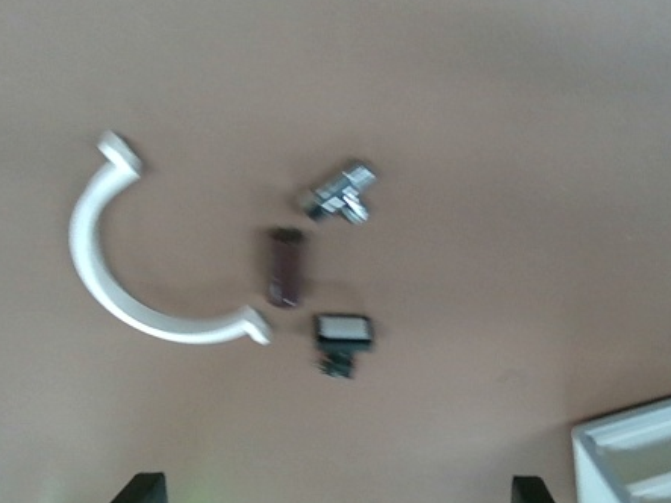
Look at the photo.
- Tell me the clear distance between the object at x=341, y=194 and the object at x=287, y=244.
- 0.7in.
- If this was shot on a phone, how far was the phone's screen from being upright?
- 63 degrees.
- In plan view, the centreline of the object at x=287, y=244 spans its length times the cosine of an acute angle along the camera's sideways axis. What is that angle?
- 87 degrees.
